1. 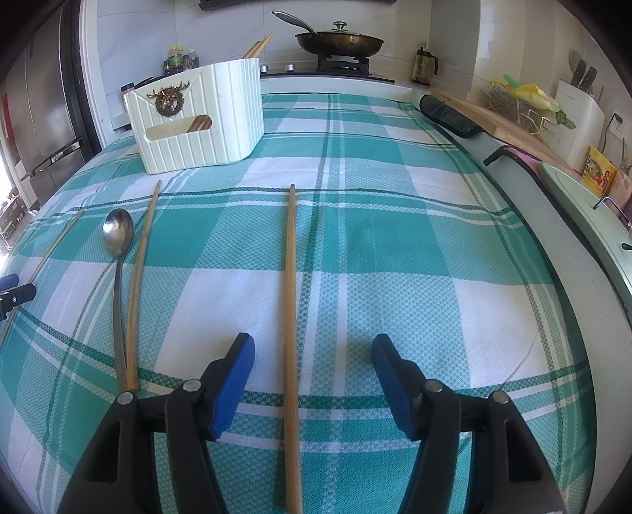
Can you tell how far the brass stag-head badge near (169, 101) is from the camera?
~180 mm

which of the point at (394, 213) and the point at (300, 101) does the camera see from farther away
the point at (300, 101)

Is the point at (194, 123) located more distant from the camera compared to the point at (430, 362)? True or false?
true

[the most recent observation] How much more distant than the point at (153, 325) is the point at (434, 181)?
~106 mm

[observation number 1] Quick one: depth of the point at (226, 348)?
~121 mm

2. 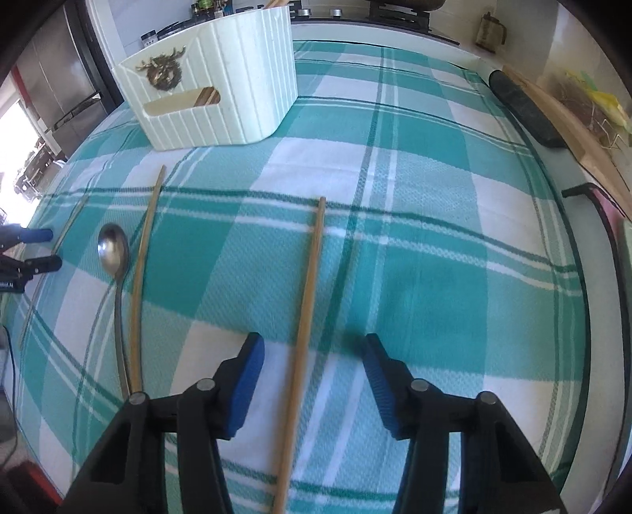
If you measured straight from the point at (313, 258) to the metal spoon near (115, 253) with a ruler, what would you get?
~151 mm

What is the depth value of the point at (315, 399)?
~113 mm

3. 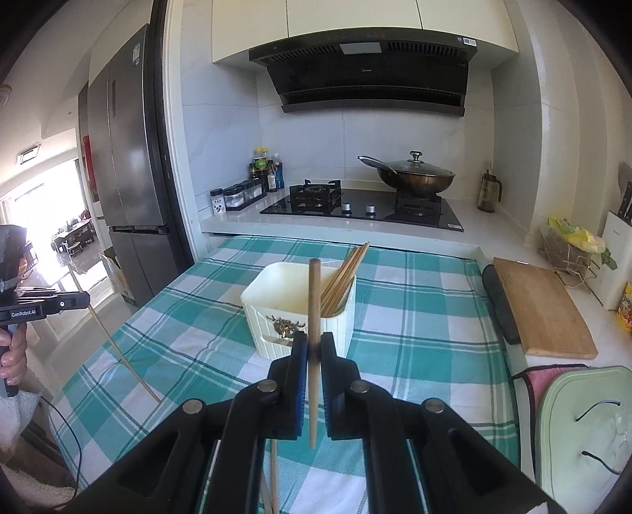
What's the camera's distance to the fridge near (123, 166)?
~876 mm

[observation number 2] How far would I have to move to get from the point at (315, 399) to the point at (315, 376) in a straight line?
~12 mm

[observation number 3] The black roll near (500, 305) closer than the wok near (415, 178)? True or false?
true

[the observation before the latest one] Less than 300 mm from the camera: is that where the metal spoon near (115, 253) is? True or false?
true

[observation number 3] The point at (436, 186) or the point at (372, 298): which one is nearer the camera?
the point at (372, 298)

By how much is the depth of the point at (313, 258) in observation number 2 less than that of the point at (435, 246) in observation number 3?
508 mm

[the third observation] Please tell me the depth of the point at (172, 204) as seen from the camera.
~844 mm

